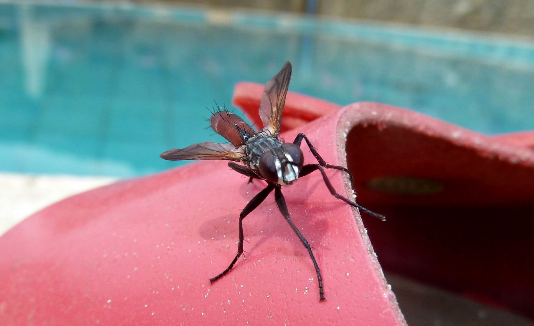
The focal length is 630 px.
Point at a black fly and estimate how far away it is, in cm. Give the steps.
Position in the image: (264, 157)
Opposite edges: (227, 111), (323, 299)
Apparent span = sqrt((323 - 227)^2 + (299 - 111)^2) = 211 px
True span ≈ 1.3 cm
Distance = focal length * true span / apparent span = 630 * 1.3 / 211 = 3.9 cm
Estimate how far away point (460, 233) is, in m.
0.054
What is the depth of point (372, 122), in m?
0.037
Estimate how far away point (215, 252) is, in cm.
3.5
